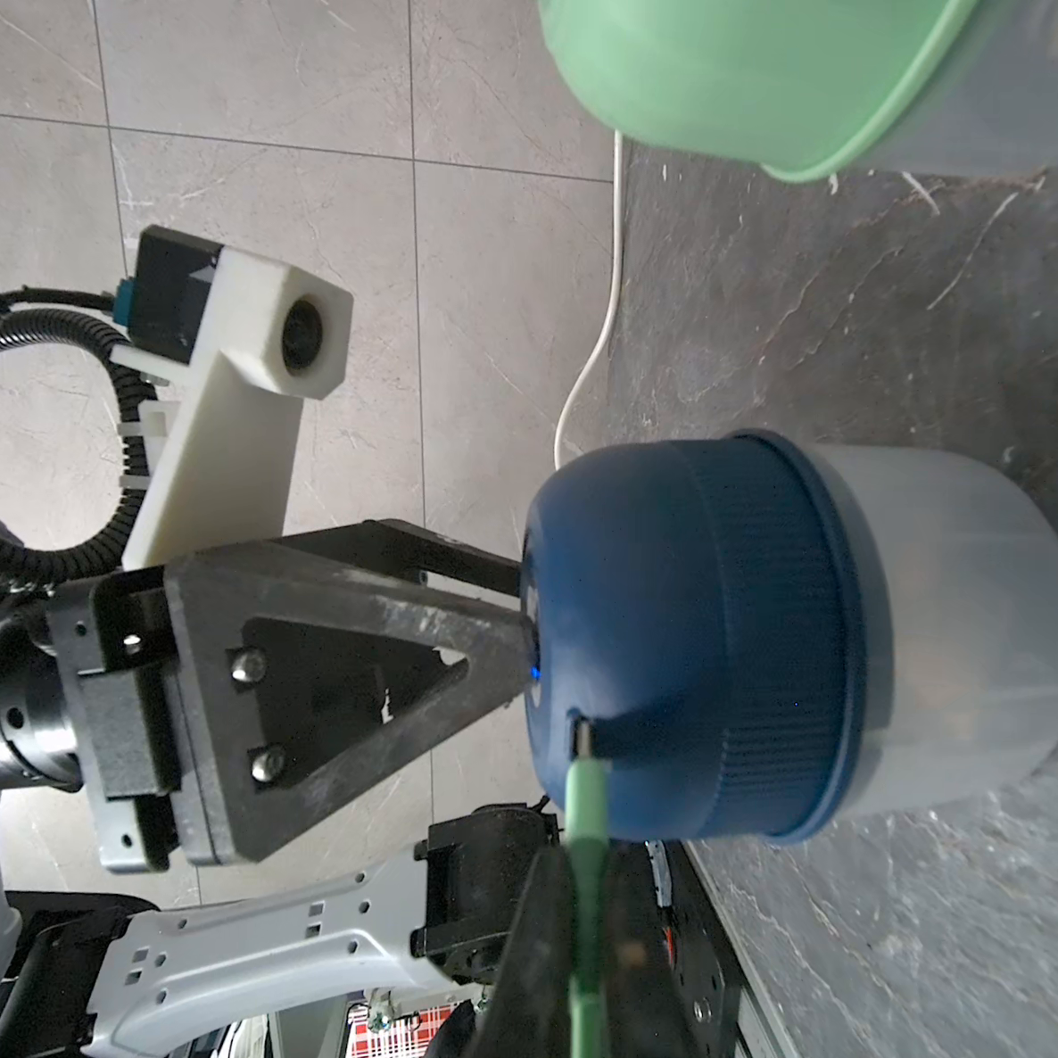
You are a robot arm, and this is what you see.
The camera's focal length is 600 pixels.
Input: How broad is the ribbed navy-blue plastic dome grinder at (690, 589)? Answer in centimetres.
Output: 6.2
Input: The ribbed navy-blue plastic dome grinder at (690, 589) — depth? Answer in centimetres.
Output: 10.8
